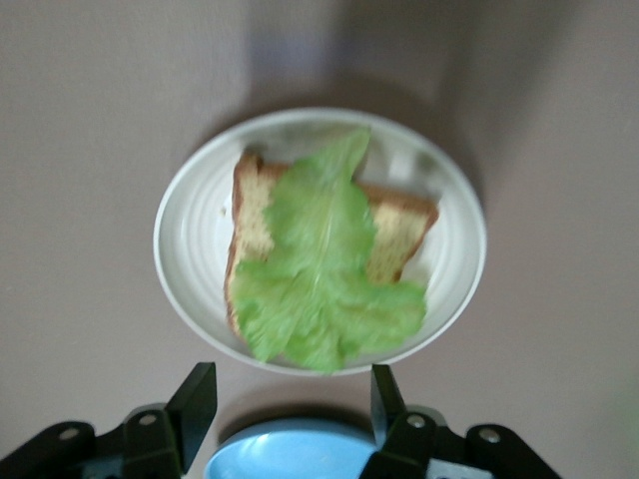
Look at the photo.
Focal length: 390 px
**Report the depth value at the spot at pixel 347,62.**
It's 19.3cm away.

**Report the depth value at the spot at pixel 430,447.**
It's 10.1cm away.

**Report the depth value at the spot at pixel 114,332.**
It's 31.4cm away.

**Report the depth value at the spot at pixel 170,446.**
It's 9.8cm away.

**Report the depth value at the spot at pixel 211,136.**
It's 21.6cm away.

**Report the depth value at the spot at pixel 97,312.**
It's 30.1cm away.

